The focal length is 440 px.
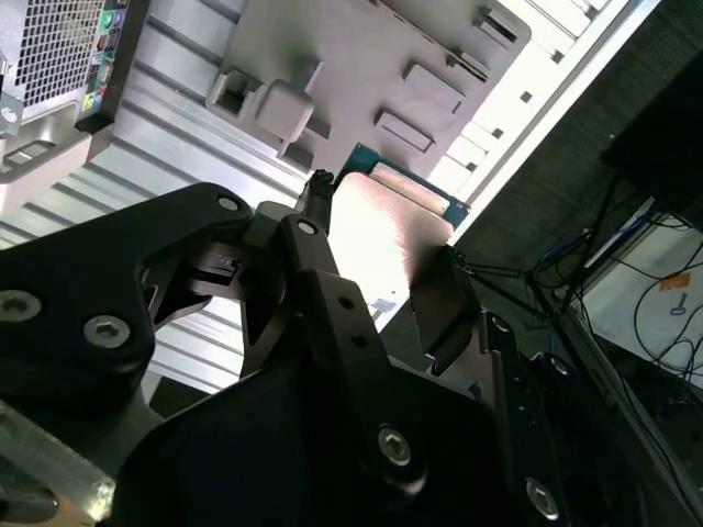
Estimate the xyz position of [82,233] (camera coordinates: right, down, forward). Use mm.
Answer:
(-47, -5, 76)

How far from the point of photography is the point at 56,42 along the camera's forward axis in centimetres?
28.0

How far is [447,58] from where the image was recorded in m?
0.375

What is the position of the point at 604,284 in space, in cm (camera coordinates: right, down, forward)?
(79.5, 7.3, 134.9)

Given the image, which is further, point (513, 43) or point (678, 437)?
point (678, 437)

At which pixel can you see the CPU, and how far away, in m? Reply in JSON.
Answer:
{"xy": [385, 220], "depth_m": 0.142}

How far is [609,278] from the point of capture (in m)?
1.335

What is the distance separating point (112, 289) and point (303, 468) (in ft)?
0.134

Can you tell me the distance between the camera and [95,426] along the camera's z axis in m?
0.060

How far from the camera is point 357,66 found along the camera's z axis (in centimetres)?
38.0

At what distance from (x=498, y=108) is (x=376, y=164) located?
12.57 inches

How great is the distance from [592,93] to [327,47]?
1075 millimetres

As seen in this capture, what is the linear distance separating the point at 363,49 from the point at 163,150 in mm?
217

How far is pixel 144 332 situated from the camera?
66 mm

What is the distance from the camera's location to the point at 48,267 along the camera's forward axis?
0.221 ft

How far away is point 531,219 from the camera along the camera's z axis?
54.15 inches

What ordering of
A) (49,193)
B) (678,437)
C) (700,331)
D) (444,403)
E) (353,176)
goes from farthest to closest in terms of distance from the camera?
(678,437) > (700,331) > (49,193) > (353,176) > (444,403)

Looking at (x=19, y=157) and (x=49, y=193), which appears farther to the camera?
(x=49, y=193)
